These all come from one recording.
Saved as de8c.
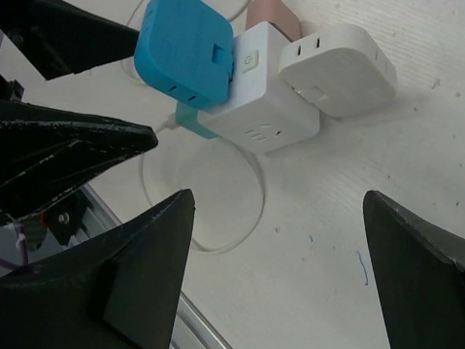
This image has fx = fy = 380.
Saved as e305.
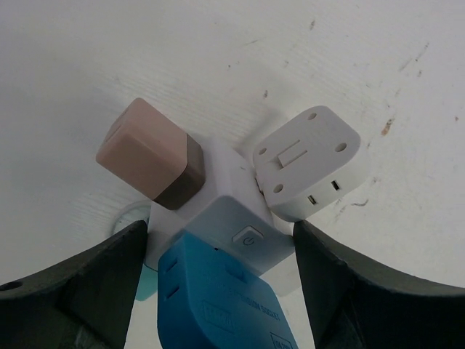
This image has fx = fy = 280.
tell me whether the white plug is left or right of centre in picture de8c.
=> Right.
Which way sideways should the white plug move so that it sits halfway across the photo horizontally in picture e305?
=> Left.
